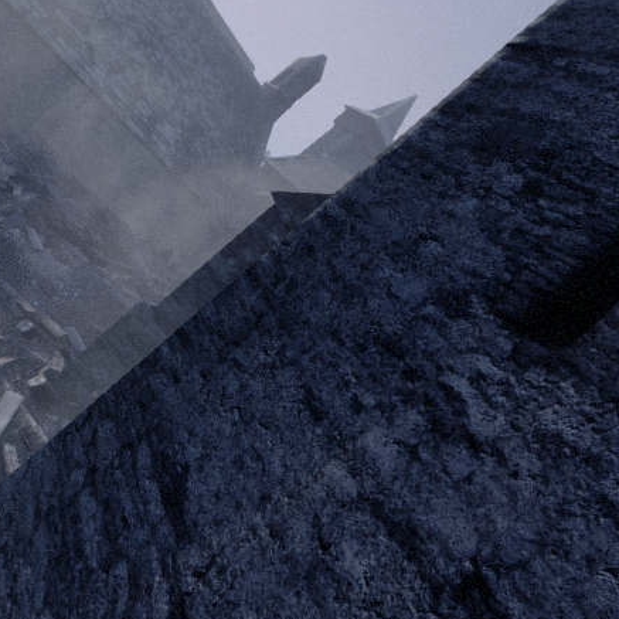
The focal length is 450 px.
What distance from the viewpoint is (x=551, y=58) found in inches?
105

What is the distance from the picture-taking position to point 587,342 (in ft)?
5.63

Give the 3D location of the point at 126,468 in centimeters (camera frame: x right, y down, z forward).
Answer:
(-100, 87, 269)

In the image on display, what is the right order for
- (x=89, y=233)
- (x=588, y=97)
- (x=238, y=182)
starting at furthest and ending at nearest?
1. (x=238, y=182)
2. (x=89, y=233)
3. (x=588, y=97)

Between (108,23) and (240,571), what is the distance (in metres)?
20.4

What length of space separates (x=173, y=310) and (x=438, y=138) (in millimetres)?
4993

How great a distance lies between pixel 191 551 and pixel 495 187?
2.34 metres

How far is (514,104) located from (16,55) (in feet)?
58.6

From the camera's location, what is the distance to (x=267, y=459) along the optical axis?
2.23m

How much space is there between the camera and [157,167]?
18854 mm

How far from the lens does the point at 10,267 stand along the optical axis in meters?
8.46

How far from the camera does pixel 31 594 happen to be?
2558mm

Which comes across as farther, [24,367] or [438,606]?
[24,367]

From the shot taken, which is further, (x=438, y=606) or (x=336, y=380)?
(x=336, y=380)

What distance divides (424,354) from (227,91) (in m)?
23.6

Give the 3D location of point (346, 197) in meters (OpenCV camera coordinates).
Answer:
(0.25, -0.76, 2.97)

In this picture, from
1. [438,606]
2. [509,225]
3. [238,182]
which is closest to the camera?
[438,606]

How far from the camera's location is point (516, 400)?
1.75 meters

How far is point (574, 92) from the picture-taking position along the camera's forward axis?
2.42 m

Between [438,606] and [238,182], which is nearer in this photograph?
[438,606]

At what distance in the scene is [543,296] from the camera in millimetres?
1905

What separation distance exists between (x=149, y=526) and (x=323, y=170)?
101 ft

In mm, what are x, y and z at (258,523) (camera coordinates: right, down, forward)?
(-211, 922, 2079)
